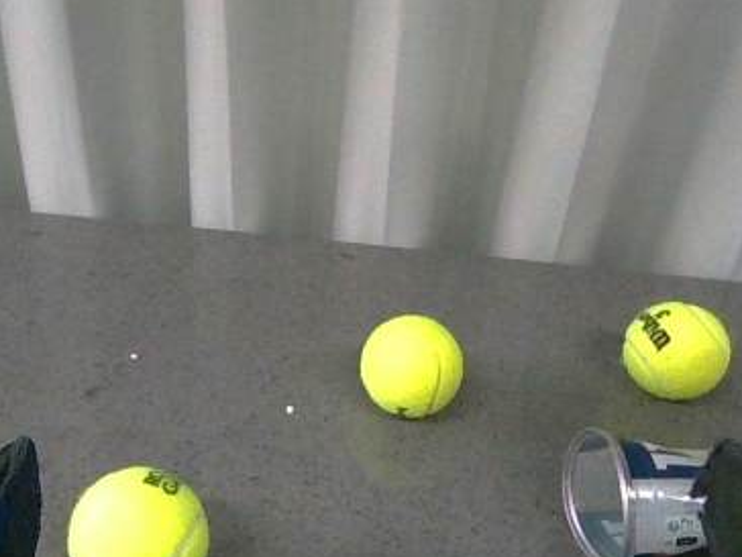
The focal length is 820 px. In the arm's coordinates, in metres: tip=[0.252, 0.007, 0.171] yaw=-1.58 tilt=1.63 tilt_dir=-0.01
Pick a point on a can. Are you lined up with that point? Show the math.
Can: at (632, 511)
Spot straight below the gripper: below the image
Offset right in the image ≈ 0.173 m
Offset up in the image ≈ 0.243 m
Image right, in the arm's axes = (cos(yaw), sin(yaw)) = (cos(-1.58), sin(-1.58)) = (-0.009, -1.000)
Image up, in the arm's axes = (-sin(yaw), cos(yaw)) = (1.000, -0.009)
Move = offset right · image right + offset up · image up = 0.173 · (-0.009, -1.000) + 0.243 · (1.000, -0.009) = (0.241, -0.175) m
Goal = tip + move = (0.252, 0.007) + (0.241, -0.175) = (0.493, -0.168) m
Length of the move = √(0.241² + (-0.175)²) = 0.298 m
Lined up (within 0.02 m)? 0.298 ≥ 0.02, so no
